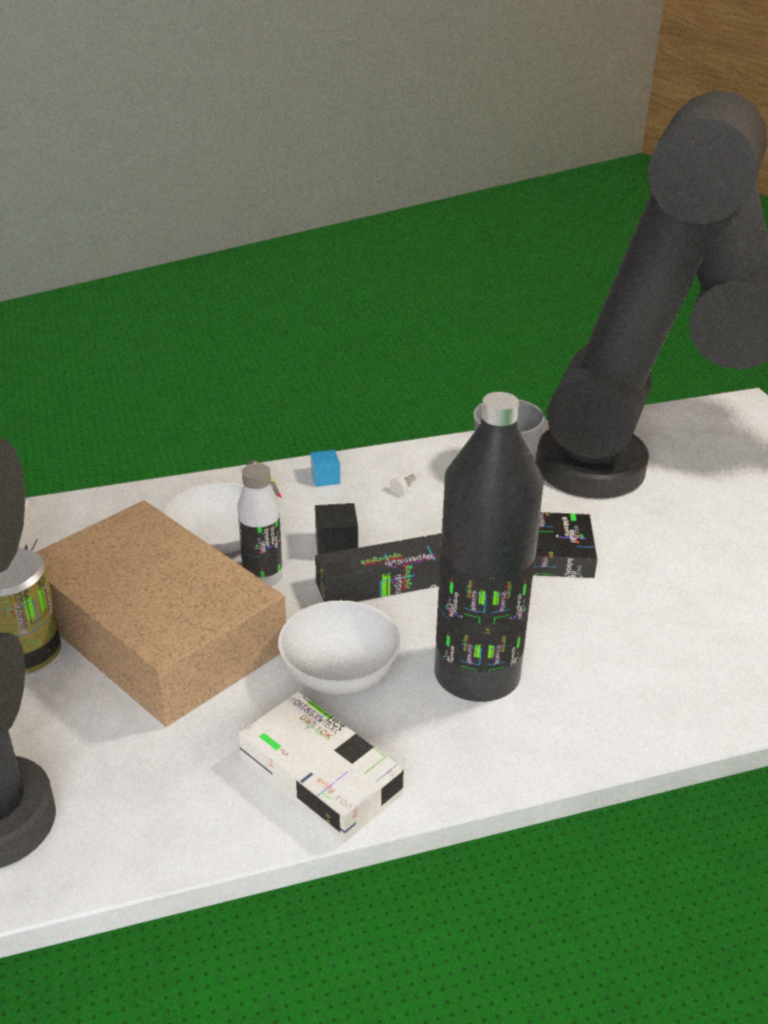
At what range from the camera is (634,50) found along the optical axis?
4340 mm

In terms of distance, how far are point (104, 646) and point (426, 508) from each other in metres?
0.446

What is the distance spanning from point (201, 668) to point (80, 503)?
0.393 meters

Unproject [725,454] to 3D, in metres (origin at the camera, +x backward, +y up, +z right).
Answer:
(-1.434, 0.076, 0.454)

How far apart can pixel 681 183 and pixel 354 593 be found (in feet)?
1.791

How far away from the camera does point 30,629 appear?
104.7 centimetres

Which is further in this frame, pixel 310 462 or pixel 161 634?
pixel 310 462

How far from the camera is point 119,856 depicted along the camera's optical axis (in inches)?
35.52

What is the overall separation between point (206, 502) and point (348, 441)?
138.8cm

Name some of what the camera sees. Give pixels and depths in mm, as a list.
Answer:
- cube [325, 468]: 1345 mm

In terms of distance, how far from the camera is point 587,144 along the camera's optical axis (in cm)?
444.0

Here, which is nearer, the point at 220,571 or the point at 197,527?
the point at 220,571

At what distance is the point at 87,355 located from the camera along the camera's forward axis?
3.031 meters

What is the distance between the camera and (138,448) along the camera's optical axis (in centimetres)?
263.3

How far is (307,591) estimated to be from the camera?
1.189 metres

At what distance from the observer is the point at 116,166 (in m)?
3.325

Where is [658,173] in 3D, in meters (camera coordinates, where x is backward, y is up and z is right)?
(-1.112, 0.349, 0.283)

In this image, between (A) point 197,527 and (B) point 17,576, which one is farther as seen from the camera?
(A) point 197,527
